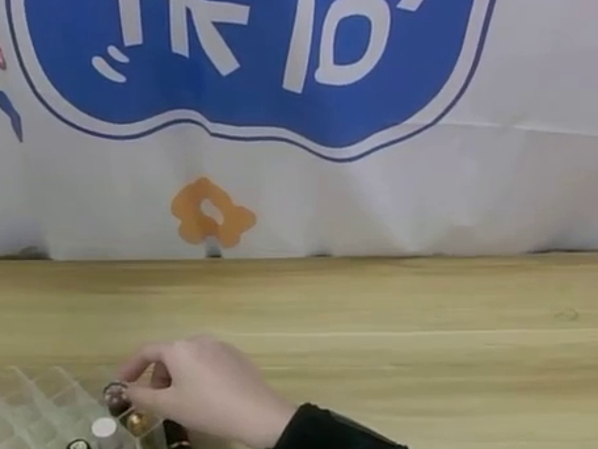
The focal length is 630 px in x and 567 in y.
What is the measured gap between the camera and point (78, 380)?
1.650 ft

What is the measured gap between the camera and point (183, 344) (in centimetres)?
44.4

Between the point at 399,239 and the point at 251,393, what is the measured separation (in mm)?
361

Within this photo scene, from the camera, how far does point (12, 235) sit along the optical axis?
0.69 meters

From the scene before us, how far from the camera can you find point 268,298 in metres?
0.65

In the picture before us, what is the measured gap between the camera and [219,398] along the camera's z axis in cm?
40.9

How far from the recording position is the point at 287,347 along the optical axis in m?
0.60

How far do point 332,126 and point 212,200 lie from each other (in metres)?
0.15

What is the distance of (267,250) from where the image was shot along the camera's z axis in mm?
724

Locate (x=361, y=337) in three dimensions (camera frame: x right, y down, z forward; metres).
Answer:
(0.061, 0.125, 0.625)

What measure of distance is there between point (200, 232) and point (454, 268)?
0.29m

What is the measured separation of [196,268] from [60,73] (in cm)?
26.7

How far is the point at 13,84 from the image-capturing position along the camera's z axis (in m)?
0.56

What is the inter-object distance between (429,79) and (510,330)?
28.7cm

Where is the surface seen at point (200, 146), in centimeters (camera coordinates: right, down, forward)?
(-9.4, -8.1, 61.1)

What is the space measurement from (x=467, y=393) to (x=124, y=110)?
0.42m

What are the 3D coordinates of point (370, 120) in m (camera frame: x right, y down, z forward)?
(0.063, -0.103, 0.611)

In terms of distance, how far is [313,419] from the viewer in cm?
40.8
